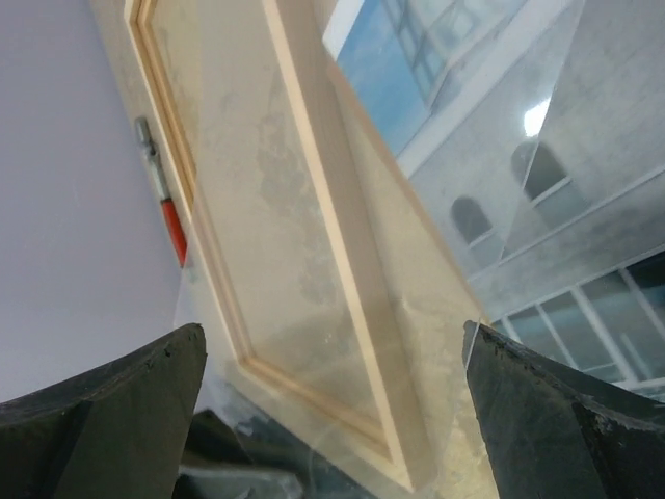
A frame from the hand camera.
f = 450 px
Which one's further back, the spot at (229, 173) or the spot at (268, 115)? the spot at (229, 173)
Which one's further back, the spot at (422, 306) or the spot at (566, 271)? the spot at (422, 306)
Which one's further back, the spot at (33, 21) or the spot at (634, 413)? the spot at (33, 21)
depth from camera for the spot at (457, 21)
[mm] around 161 mm
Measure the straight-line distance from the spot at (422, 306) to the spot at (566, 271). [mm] around 91 mm
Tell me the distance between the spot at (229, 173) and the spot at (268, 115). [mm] around 121 mm
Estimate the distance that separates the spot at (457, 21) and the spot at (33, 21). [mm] around 816 mm
